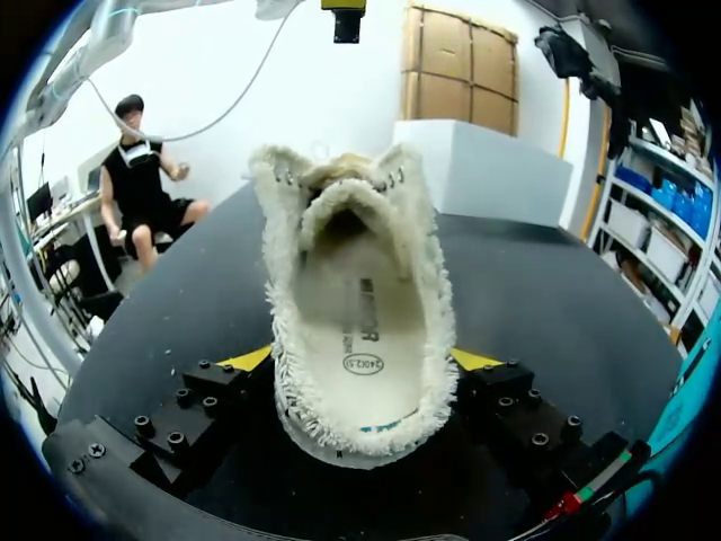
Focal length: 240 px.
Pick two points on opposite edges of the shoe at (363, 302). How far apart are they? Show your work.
Physical size ≈ 7.1 cm
Edge pixels: (271, 312), (451, 293)
Size in pixels = √((451 - 271)² + (312 - 293)²) = 181 px
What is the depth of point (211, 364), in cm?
7.5
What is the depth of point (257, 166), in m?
0.098
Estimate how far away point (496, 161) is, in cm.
29.4
